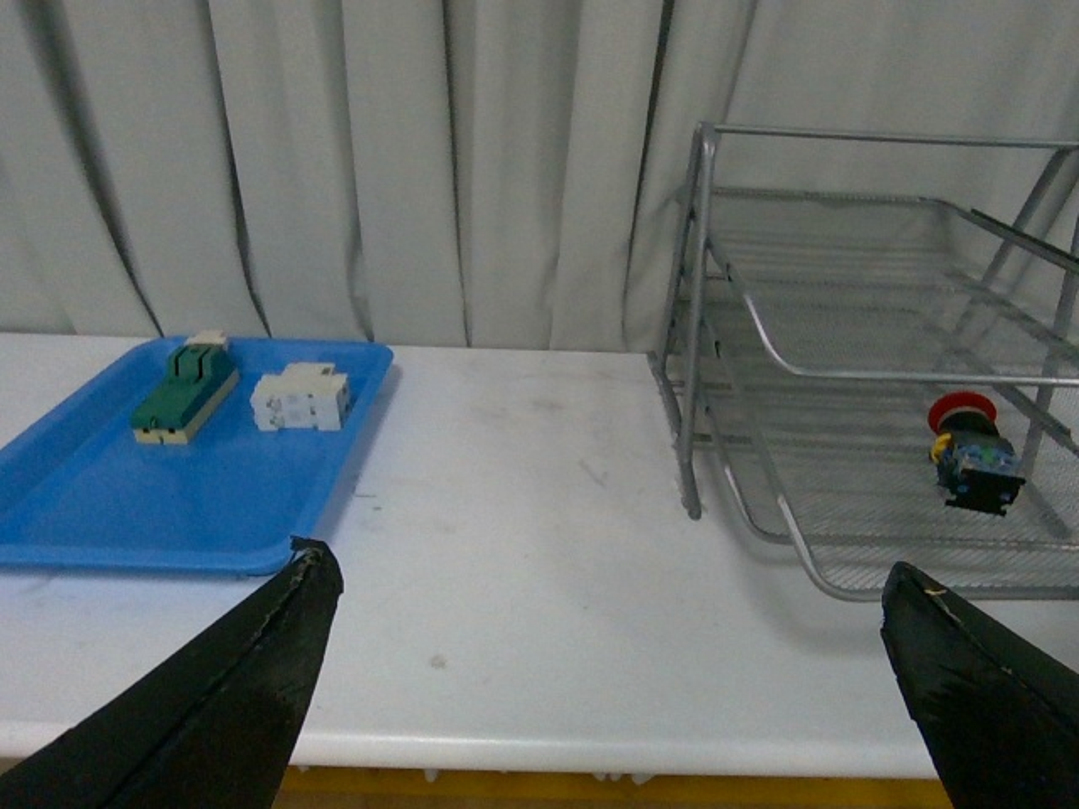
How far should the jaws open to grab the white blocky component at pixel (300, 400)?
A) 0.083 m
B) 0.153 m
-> A
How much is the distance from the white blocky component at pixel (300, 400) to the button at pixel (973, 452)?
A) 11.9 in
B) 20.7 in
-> B
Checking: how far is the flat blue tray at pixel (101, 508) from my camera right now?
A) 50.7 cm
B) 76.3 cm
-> A
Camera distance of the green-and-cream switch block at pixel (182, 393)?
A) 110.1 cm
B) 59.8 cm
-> B
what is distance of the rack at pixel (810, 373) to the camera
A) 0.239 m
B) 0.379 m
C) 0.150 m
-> B
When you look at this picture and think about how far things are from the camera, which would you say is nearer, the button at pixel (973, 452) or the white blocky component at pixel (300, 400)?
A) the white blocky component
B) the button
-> B
